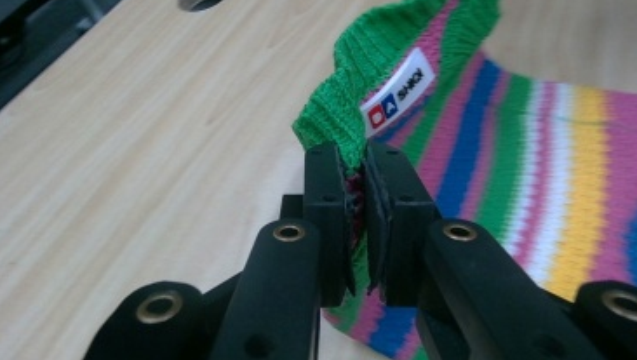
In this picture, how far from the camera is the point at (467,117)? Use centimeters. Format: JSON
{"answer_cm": 20.4}
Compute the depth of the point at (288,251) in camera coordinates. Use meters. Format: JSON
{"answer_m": 0.067}
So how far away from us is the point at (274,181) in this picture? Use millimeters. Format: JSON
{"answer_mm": 213}
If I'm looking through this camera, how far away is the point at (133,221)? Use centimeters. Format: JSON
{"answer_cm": 21.7}
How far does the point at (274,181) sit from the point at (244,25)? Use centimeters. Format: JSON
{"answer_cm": 15.5}
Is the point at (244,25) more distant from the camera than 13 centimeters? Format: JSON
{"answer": true}
